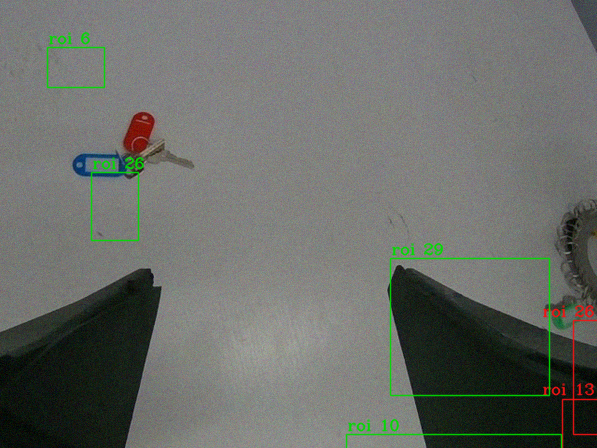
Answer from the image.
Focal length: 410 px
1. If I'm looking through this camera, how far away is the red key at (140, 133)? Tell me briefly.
From the viewpoint of this photo, the red key at (140, 133) is 15.6 inches away.
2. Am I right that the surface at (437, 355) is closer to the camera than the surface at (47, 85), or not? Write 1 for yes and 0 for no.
1
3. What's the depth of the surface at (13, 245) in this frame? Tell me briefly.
Along the camera's viewing axis, the surface at (13, 245) is 13.2 inches out.
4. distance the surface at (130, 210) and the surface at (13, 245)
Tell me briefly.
The surface at (13, 245) lies at a distance from the surface at (130, 210) of about 3.9 inches.
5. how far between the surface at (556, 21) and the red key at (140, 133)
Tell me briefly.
distance from the surface at (556, 21) to the red key at (140, 133) is roughly 27.7 inches
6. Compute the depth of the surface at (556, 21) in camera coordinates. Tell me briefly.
From the lens, the surface at (556, 21) is about 27.2 inches away.
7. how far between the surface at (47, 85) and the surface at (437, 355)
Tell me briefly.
The distance of the surface at (47, 85) from the surface at (437, 355) is about 17.0 inches.
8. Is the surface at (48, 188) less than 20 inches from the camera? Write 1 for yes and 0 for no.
1
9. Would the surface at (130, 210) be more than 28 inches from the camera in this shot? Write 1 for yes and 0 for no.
0
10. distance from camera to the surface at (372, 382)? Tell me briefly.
The estimated depth of the surface at (372, 382) from the camera is 15.7 inches.
